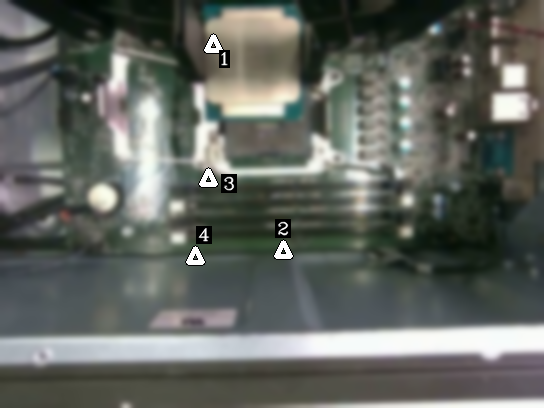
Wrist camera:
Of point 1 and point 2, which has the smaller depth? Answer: point 1
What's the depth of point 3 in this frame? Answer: roughly 23.2 centimeters
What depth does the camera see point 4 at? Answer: roughly 23.0 centimeters
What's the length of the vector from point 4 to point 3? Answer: roughly 5.4 centimeters
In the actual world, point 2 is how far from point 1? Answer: roughly 14.1 centimeters
